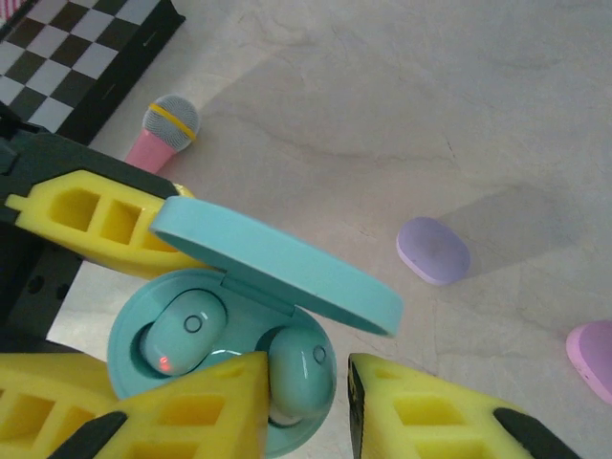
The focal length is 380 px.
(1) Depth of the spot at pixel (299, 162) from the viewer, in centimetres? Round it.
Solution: approx. 37 centimetres
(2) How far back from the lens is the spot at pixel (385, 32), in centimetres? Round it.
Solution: approx. 40 centimetres
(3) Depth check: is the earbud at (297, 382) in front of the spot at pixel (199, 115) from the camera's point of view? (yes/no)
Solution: yes
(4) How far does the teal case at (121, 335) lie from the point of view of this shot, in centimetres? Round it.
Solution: approx. 9 centimetres
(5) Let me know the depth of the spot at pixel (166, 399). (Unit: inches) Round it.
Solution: approx. 3 inches
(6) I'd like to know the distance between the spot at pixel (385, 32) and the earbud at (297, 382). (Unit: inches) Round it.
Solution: approx. 16 inches
